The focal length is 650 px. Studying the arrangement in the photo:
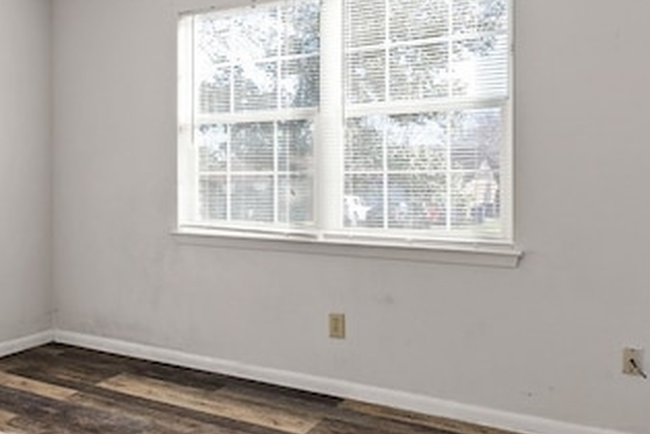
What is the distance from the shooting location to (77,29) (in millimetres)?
4283

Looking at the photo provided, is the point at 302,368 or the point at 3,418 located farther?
the point at 302,368

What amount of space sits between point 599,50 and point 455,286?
1.25 meters

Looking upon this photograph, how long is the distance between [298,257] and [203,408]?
3.17ft

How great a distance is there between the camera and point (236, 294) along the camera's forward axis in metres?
3.88

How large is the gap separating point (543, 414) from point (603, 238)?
85cm

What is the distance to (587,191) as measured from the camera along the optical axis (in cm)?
313

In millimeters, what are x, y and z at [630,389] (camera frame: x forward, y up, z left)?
(3099, -731, -1276)

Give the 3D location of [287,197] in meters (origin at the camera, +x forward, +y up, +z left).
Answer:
(3.77, 0.12, 0.23)

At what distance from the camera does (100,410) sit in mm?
3233

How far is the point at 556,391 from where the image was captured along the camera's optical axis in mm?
3220

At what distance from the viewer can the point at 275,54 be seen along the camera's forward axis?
12.3ft

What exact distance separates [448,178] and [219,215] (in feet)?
4.65

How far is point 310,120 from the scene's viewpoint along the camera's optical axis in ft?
12.0

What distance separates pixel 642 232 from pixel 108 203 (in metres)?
3.07

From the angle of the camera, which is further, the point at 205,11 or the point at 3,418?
the point at 205,11

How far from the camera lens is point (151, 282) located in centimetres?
413

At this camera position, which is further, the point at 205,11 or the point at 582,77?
the point at 205,11

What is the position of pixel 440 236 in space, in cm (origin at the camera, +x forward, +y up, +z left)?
(341, -9, -55)

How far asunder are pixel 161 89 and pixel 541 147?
88.8 inches

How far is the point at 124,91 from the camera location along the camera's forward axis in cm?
414
